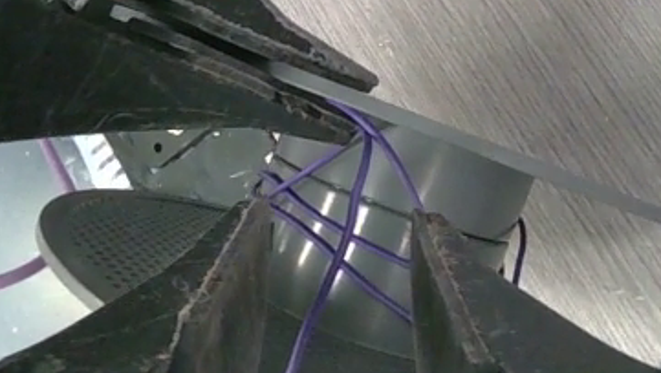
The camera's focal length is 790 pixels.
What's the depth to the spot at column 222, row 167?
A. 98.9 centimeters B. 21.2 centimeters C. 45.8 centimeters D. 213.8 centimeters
C. 45.8 centimeters
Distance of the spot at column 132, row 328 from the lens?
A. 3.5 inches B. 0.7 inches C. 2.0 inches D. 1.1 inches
A. 3.5 inches
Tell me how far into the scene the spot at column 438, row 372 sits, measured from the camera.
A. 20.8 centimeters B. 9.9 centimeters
B. 9.9 centimeters
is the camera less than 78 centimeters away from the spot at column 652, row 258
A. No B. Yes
B. Yes
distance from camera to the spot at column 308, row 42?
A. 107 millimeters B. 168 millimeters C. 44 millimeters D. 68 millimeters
B. 168 millimeters
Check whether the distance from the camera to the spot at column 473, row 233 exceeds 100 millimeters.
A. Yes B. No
A. Yes
